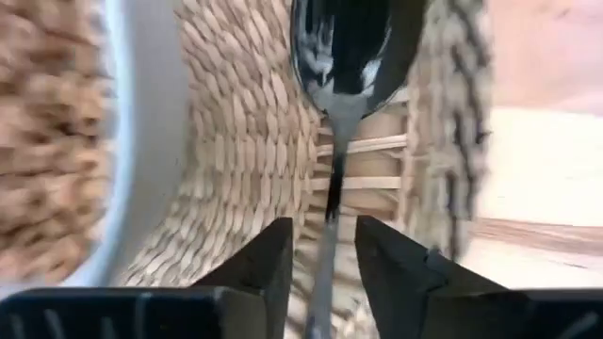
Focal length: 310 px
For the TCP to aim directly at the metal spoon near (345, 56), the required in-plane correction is one centimetre to the right and six centimetres up.
